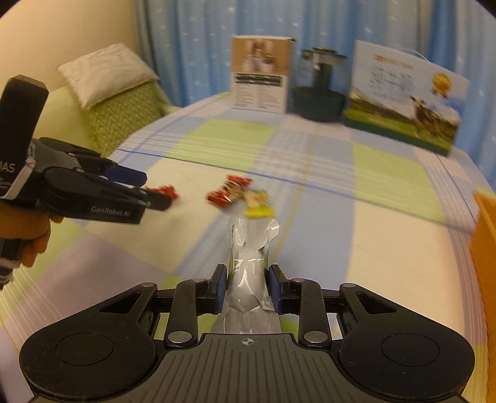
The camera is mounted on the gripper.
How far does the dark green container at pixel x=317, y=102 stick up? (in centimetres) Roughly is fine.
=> 15cm
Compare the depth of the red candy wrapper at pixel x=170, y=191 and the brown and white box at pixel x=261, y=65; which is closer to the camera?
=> the red candy wrapper
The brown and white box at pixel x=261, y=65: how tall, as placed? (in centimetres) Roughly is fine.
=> 17cm
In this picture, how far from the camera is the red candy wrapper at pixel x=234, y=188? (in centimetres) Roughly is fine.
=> 26cm
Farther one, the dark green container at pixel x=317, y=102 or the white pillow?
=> the white pillow
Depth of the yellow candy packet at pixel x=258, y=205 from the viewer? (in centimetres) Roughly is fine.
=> 25cm
